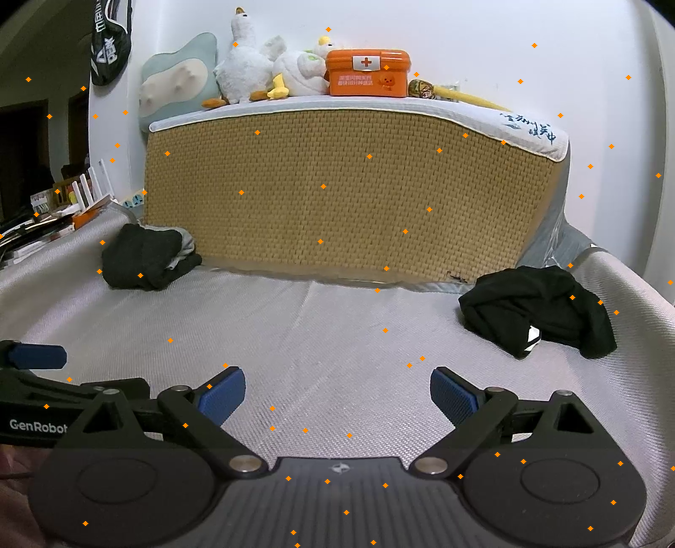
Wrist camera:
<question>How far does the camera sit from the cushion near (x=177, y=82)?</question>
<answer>About 63.8cm.</answer>
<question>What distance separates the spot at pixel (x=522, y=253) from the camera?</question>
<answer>About 64.4cm.</answer>
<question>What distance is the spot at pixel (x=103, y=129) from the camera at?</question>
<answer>About 71.4cm.</answer>
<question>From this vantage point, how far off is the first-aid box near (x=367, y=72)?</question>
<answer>About 58.1cm.</answer>
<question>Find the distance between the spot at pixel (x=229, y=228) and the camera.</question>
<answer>About 74.1cm.</answer>
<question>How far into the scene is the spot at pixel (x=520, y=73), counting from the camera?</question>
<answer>About 58.8cm.</answer>
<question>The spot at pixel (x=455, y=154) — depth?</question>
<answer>About 59.9cm.</answer>
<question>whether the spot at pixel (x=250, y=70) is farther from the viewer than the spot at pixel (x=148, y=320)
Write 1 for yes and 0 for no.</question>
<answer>1</answer>
